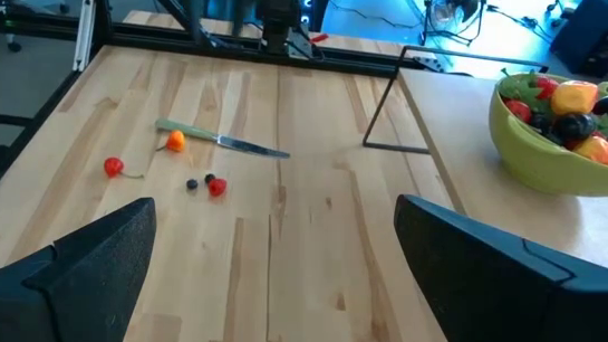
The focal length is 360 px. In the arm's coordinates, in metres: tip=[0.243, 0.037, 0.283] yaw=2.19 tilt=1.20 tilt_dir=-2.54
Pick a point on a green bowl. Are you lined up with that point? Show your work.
Green bowl: pixel (553, 169)
Where the gripper would land, going straight down: below the picture
Offset right in the picture ≈ 0.249 m
Offset up in the picture ≈ 0.147 m
Picture right, in the arm's axes = (cos(yaw), sin(yaw)) = (cos(2.19), sin(2.19)) = (-0.580, 0.814)
Picture up, in the arm's axes = (-sin(yaw), cos(yaw)) = (-0.814, -0.580)
Move = offset right * picture right + offset up * picture up = 0.249 * (-0.580, 0.814) + 0.147 * (-0.814, -0.580) = (-0.264, 0.117) m
Target = tip + move = (0.243, 0.037) + (-0.264, 0.117) = (-0.021, 0.154) m
Distance to move = sqrt((-0.264)^2 + 0.117^2) = 0.289 m
Lined up (within 0.02 m)? 0.289 >= 0.02, so no
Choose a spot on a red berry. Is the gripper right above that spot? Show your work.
Red berry: pixel (219, 183)
Where the gripper would land, going straight down: below the picture
Offset right in the picture ≈ -0.038 m
Offset up in the picture ≈ 0.274 m
Picture right, in the arm's axes = (cos(yaw), sin(yaw)) = (cos(2.19), sin(2.19)) = (-0.580, 0.814)
Picture up, in the arm's axes = (-sin(yaw), cos(yaw)) = (-0.814, -0.580)
Move = offset right * picture right + offset up * picture up = -0.038 * (-0.580, 0.814) + 0.274 * (-0.814, -0.580) = (-0.201, -0.190) m
Target = tip + move = (0.243, 0.037) + (-0.201, -0.190) = (0.042, -0.153) m
Distance to move = sqrt((-0.201)^2 + (-0.190)^2) = 0.277 m
Lined up (within 0.02 m)? 0.277 >= 0.02, so no
